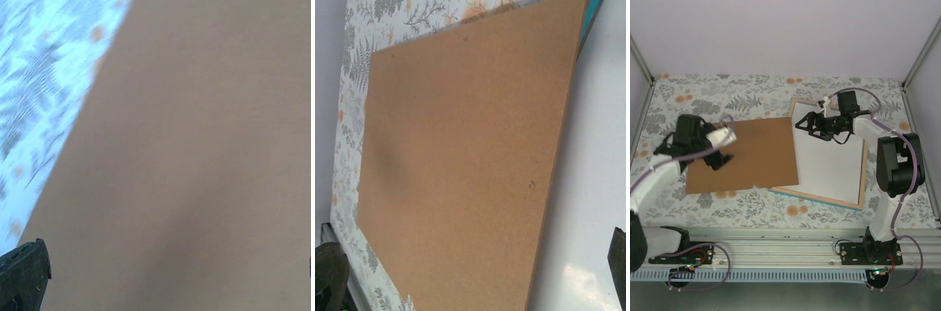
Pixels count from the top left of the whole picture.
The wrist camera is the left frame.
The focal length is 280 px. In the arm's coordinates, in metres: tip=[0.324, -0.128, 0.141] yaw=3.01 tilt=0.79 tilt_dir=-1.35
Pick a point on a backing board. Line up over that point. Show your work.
Backing board: pixel (234, 143)
Going straight down, the gripper lands at: (237, 246)
Gap right in the image ≈ 0.004 m
Gap up in the image ≈ 0.083 m
Image right, in the arm's axes = (cos(yaw), sin(yaw)) = (cos(3.01), sin(3.01)) = (-0.991, 0.131)
Image up, in the arm's axes = (-sin(yaw), cos(yaw)) = (-0.131, -0.991)
Move = gap right × image right + gap up × image up = 0.004 × (-0.991, 0.131) + 0.083 × (-0.131, -0.991) = (-0.015, -0.082) m
Goal = tip + move = (0.324, -0.128) + (-0.015, -0.082) = (0.309, -0.210) m
Distance to move = √((-0.015)² + (-0.082)²) = 0.083 m
Lined up before moving (within 0.02 m)? 0.083 ≥ 0.02, so no
